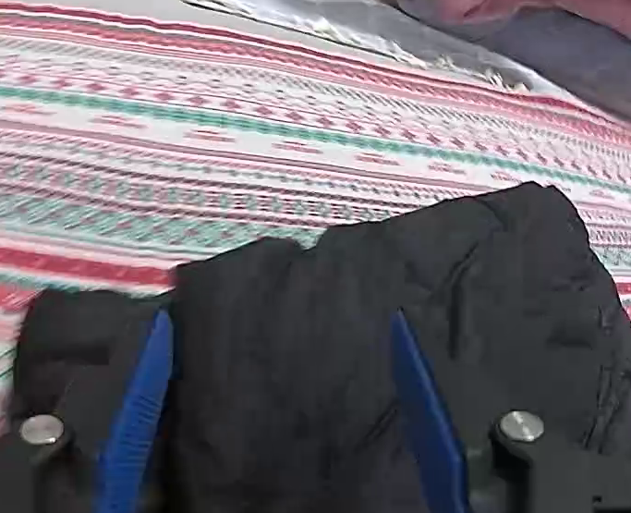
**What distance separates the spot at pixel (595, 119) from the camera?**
Approx. 68.9 cm

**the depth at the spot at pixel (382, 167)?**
Approx. 45.5 cm

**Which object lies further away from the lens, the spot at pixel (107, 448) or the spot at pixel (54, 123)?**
The spot at pixel (54, 123)

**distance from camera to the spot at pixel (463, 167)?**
Approx. 49.6 cm

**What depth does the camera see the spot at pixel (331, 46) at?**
Approx. 58.3 cm

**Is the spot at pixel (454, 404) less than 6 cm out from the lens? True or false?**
False

